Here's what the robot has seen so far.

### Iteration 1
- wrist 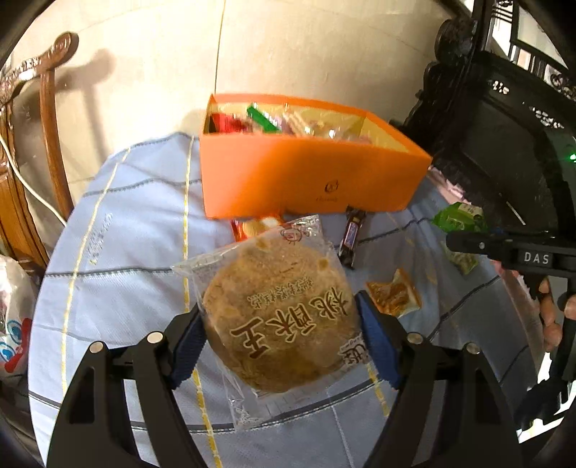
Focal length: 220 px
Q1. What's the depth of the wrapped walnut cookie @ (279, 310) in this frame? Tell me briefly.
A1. 0.091 metres, roughly.

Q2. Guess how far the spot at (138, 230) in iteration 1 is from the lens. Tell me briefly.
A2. Depth: 0.243 metres.

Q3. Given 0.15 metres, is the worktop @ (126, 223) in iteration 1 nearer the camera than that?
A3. no


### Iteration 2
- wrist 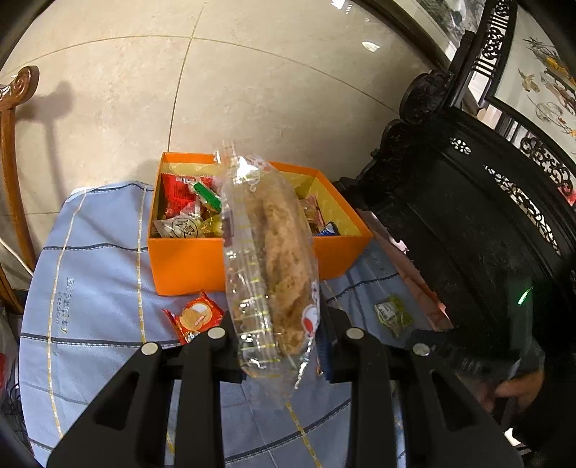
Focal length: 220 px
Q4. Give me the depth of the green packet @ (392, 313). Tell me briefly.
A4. 0.385 metres or so.


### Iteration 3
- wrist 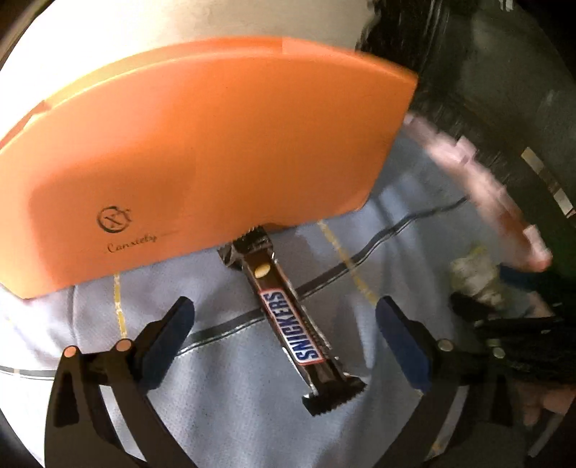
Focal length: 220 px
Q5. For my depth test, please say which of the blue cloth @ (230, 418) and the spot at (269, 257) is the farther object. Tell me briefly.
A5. The spot at (269, 257) is the farther one.


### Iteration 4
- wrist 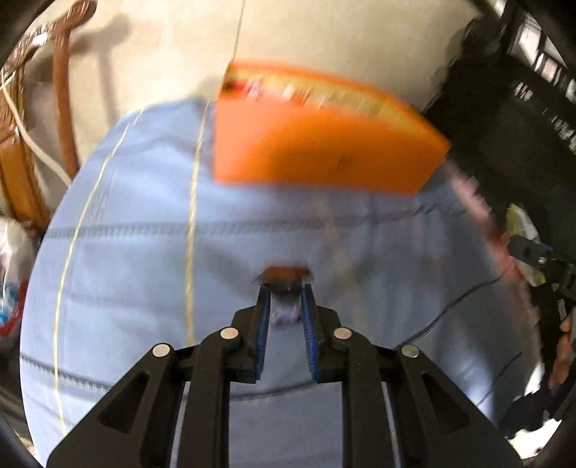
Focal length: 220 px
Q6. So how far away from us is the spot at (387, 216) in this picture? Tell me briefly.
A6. I'd say 0.284 metres.

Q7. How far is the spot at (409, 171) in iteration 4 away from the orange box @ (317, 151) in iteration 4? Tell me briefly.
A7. They're about 0.151 metres apart.

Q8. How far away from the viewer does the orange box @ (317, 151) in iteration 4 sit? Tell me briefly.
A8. 0.241 metres or so.

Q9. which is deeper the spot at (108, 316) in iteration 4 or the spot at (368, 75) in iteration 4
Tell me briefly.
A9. That would be the spot at (368, 75) in iteration 4.

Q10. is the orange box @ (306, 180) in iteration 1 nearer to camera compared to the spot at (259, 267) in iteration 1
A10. no

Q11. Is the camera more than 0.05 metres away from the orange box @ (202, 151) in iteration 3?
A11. yes

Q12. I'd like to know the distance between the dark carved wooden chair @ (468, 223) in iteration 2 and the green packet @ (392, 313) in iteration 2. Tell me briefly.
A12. They're about 0.277 metres apart.

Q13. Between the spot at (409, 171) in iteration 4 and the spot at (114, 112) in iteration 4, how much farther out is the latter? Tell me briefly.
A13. Looks like 0.065 metres.

